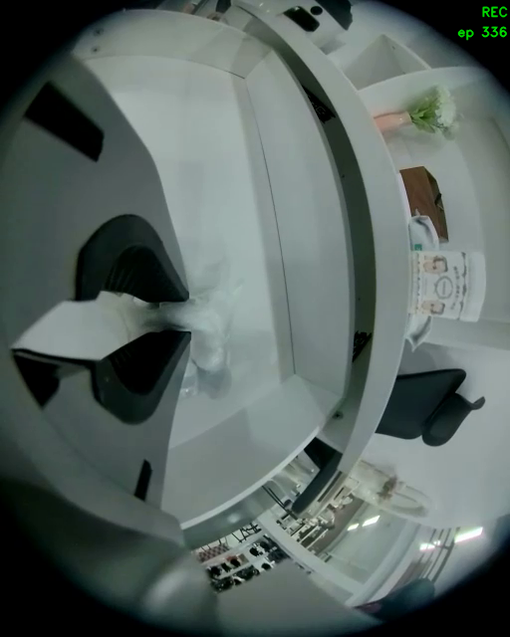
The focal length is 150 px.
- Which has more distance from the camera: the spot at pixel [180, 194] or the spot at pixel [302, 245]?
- The spot at pixel [302, 245] sits farther back.
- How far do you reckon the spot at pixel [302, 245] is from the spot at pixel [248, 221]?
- Approximately 61 millimeters.
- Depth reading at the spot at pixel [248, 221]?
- Roughly 139 millimeters from the viewpoint.
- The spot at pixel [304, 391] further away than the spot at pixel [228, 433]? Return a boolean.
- True
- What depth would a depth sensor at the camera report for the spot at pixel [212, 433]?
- The spot at pixel [212, 433] sits about 140 millimeters away.
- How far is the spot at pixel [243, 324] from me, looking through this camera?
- 156 millimeters.
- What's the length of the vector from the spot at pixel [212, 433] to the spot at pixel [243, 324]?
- It's about 129 millimeters.
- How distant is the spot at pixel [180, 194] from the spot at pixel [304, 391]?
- My estimate is 252 millimeters.
